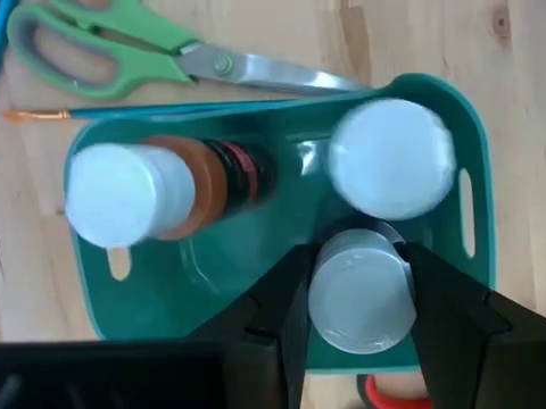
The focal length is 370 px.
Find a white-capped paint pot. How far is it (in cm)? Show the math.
Pixel: (130, 192)
Edge pixels: (130, 144), (130, 244)
Size in pixels = 244 - 144 = 100 px
Actual size ≈ 2.6 cm
Distance = focal length * actual size / size in pixels = 370 * 2.6 / 100 = 9.6 cm
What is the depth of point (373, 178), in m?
0.082
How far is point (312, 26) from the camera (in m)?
0.178
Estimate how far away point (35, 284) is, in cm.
21.8
